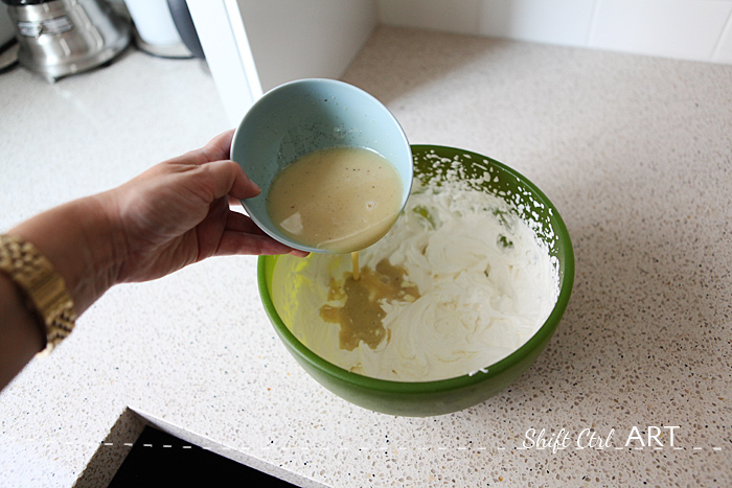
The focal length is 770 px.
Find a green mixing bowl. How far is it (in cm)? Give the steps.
Position in the image: (464, 384)
Edges: (355, 402), (543, 195)
Size in pixels = sqrt((543 - 355)**2 + (402 - 195)**2) = 280 px
Actual size ~ 21.5 cm
Depth = focal length * actual size / size in pixels = 770 * 21.5 / 280 = 59.1 cm
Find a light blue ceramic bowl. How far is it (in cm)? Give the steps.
Position in the image: (311, 133)
Edges: (231, 158), (392, 116)
Size in pixels = sqrt((392 - 231)**2 + (158 - 116)**2) = 166 px
Actual size ~ 14.5 cm
Depth = focal length * actual size / size in pixels = 770 * 14.5 / 166 = 67.3 cm
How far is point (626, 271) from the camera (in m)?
0.744
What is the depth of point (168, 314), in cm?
76.6
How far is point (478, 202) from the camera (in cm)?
76.8
